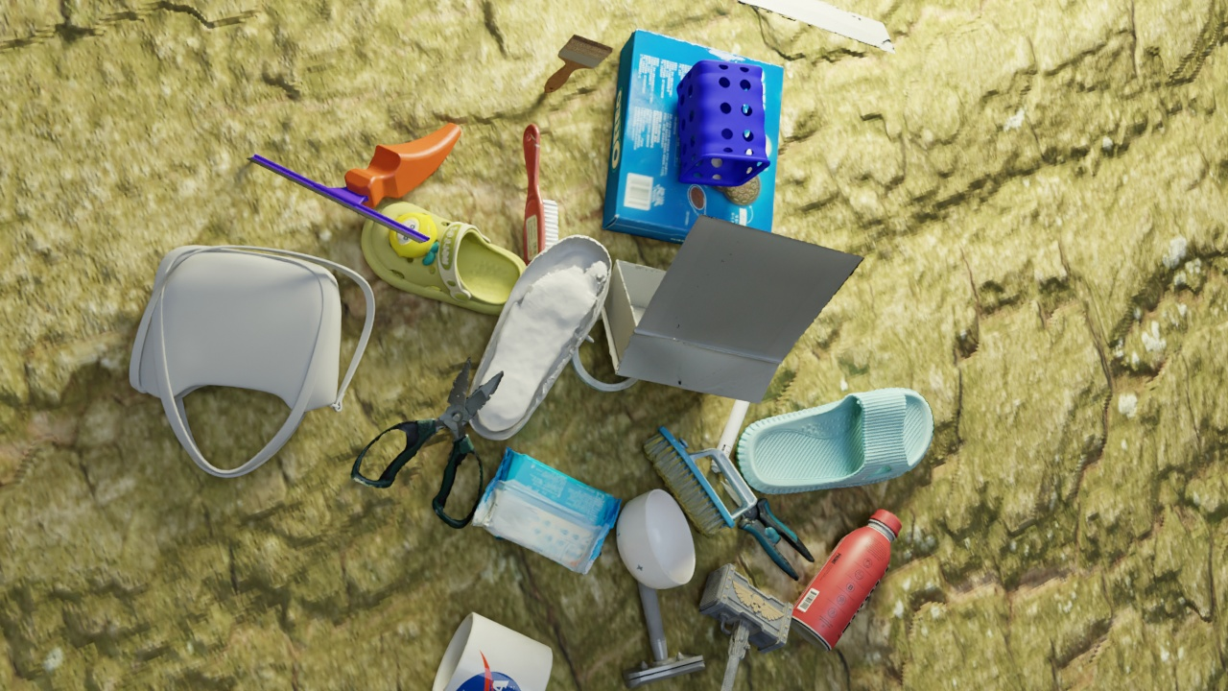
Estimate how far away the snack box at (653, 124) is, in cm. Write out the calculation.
Edge pixels: (678, 39), (678, 243)
True size across the line of sight: about 24.4 cm
Size in pixels = 243 - 39 = 204 px
Focal length: about 880 px
Depth = focal length * true size / size in pixels = 880 * 24.4 / 204 = 105.3 cm
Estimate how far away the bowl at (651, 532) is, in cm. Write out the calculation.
Edge pixels: (656, 488), (655, 589)
True size across the line of sight: about 11.0 cm
Size in pixels = sqrt((656 - 655)^2 + (589 - 488)^2) = 101 px
Depth = focal length * true size / size in pixels = 880 * 11.0 / 101 = 95.8 cm
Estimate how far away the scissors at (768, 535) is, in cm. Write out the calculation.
Edge pixels: (735, 518), (799, 580)
True size across the line of sight: about 10.4 cm
Size in pixels = sqrt((799 - 735)^2 + (580 - 518)^2) = 89 px
Depth = focal length * true size / size in pixels = 880 * 10.4 / 89 = 102.8 cm
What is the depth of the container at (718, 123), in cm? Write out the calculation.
Edge pixels: (723, 61), (723, 187)
True size across the line of sight: about 14.1 cm
Size in pixels = 187 - 61 = 126 px
Depth = focal length * true size / size in pixels = 880 * 14.1 / 126 = 98.5 cm
